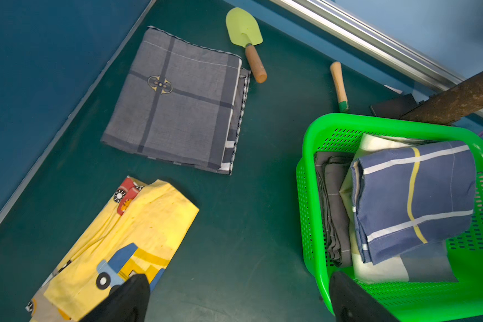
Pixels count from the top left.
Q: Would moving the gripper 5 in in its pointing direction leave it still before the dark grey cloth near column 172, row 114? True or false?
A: True
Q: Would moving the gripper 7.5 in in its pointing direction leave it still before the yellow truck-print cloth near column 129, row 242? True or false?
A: False
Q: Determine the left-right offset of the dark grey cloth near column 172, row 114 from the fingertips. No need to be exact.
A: Left by 12 cm
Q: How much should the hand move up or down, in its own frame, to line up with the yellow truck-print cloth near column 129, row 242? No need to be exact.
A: Down by 12 cm
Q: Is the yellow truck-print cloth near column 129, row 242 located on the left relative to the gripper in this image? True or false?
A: True
